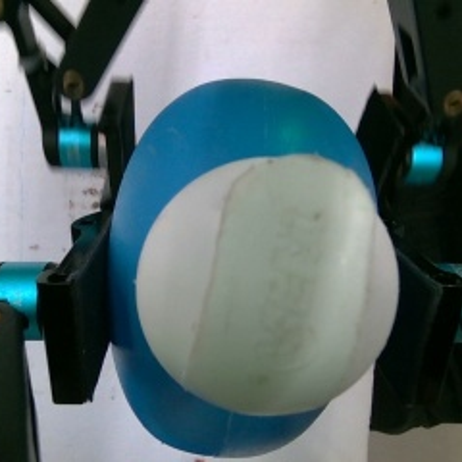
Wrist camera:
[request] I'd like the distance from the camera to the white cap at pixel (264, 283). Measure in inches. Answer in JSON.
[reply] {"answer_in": 2.4}
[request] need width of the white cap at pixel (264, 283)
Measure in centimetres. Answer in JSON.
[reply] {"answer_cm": 4.3}
